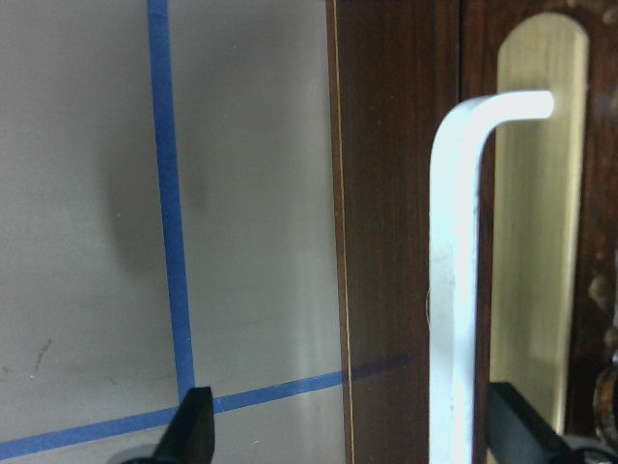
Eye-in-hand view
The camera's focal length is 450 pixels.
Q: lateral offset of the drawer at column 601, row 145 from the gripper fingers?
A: right by 6.3 centimeters
